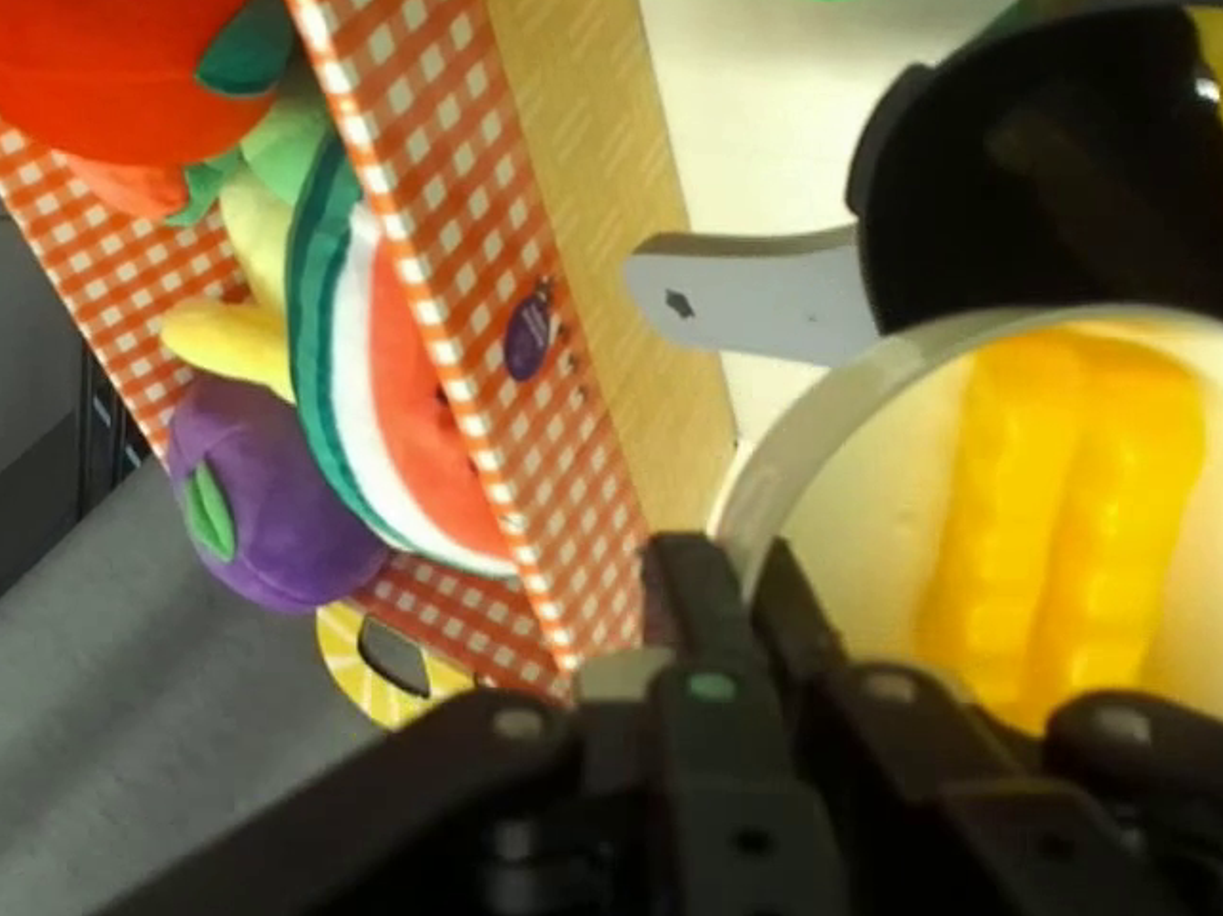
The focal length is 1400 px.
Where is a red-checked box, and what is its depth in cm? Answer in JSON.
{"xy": [420, 111], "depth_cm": 26.9}
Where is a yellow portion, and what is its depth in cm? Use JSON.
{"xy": [1067, 520], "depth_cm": 18.2}
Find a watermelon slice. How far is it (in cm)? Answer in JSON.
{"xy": [362, 378], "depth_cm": 31.7}
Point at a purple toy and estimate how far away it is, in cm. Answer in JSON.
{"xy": [277, 501], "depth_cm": 40.5}
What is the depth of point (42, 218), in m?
0.41
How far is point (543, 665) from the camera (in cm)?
39.8
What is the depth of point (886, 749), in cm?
11.8
